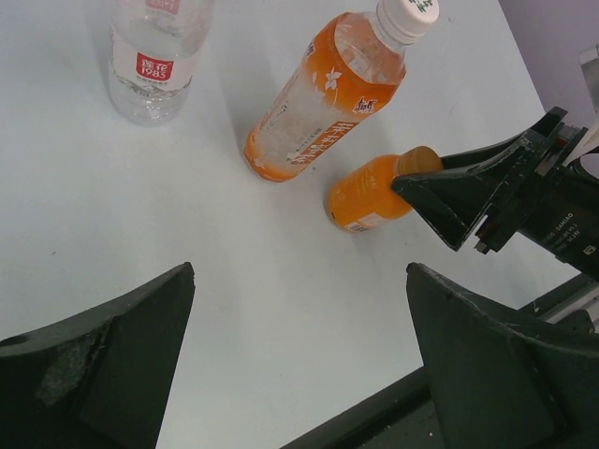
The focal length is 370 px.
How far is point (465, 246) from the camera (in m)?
0.488
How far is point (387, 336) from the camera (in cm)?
39.9
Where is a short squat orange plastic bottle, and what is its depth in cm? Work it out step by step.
Position in the image: (362, 201)
Opposite edges: (334, 222), (437, 155)
Apparent size = √((437 − 334)² + (222 − 155)²) = 123 px
Real size ≈ 12.4 cm
Depth = focal length × real size / apparent size = 370 × 12.4 / 123 = 37.3 cm
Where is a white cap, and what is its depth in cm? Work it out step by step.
Position in the image: (406, 19)
Opposite edges: (380, 22), (433, 22)
Apparent size = 433 − 380 = 53 px
Real size ≈ 2.9 cm
Depth = focal length × real size / apparent size = 370 × 2.9 / 53 = 20.2 cm
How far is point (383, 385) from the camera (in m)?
0.382
